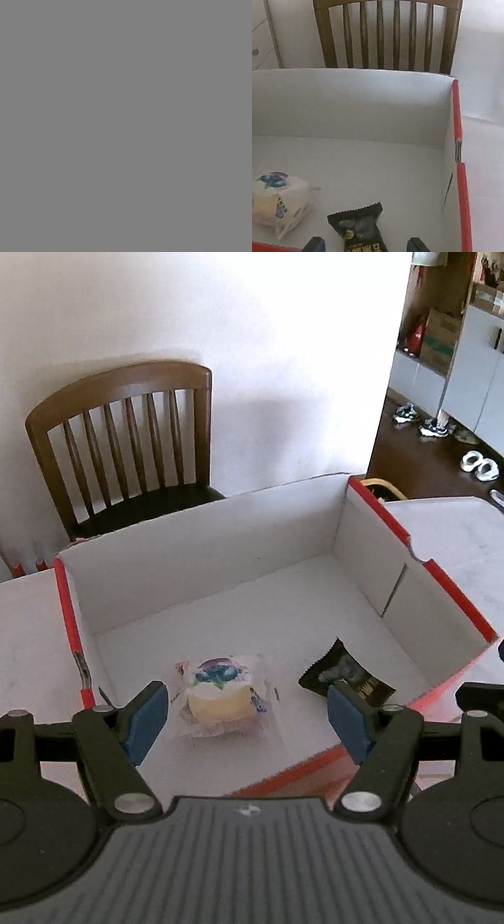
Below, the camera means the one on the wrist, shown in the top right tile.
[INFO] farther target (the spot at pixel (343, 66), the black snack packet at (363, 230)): the spot at pixel (343, 66)
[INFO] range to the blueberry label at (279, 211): 285 mm
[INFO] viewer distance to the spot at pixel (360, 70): 340 mm
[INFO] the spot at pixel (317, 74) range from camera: 347 mm
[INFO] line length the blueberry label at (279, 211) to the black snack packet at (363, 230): 86 mm
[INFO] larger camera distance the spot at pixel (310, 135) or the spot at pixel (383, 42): the spot at pixel (383, 42)
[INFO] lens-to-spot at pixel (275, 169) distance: 379 mm
